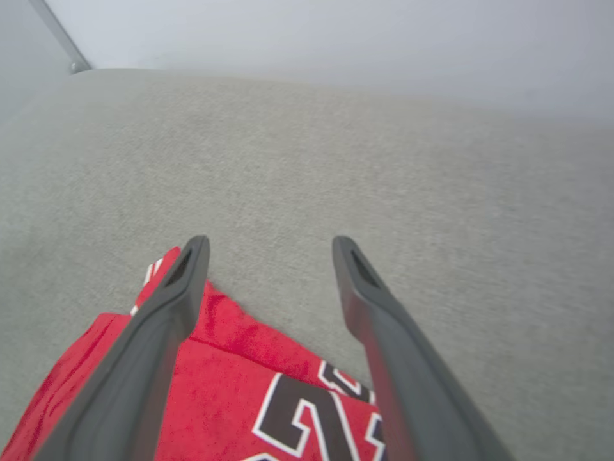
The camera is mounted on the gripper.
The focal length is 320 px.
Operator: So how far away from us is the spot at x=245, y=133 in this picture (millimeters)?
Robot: 338 mm
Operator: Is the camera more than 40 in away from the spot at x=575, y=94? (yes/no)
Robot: No
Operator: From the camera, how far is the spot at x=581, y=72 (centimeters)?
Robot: 42.8 cm
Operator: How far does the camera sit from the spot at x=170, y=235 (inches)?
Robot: 10.6 in
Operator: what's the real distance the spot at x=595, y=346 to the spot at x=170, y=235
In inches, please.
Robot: 12.2 in
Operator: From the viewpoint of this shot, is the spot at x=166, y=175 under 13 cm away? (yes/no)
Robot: No
